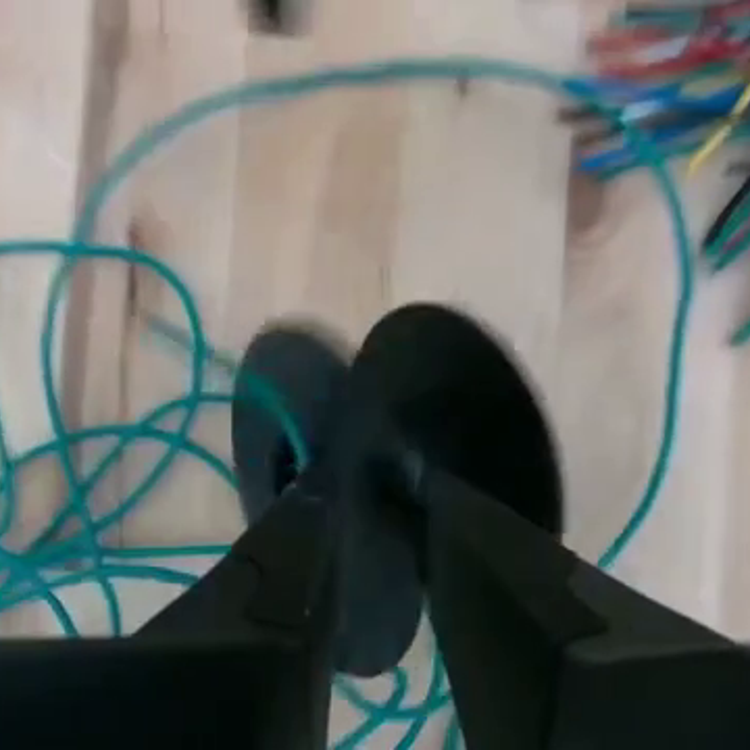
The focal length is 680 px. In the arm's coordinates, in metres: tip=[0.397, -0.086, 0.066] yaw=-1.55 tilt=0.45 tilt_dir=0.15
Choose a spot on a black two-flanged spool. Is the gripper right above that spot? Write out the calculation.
Black two-flanged spool: pixel (428, 405)
Going straight down, the gripper lands at: (382, 492)
Error right in the picture ~ 0.008 m
Error up in the picture ~ 0.015 m
Picture right, in the arm's axes = (cos(yaw), sin(yaw)) = (cos(-1.55), sin(-1.55)) = (0.021, -1.000)
Picture up, in the arm's axes = (-sin(yaw), cos(yaw)) = (1.000, 0.021)
Move = error right * picture right + error up * picture up = 0.008 * (0.021, -1.000) + 0.015 * (1.000, 0.021) = (0.015, -0.008) m
Goal = tip + move = (0.397, -0.086) + (0.015, -0.008) = (0.412, -0.094) m
Distance to move = sqrt(0.015**2 + (-0.008)**2) = 0.017 m
Lined up (within 0.02 m)? 0.017 < 0.02, so yes
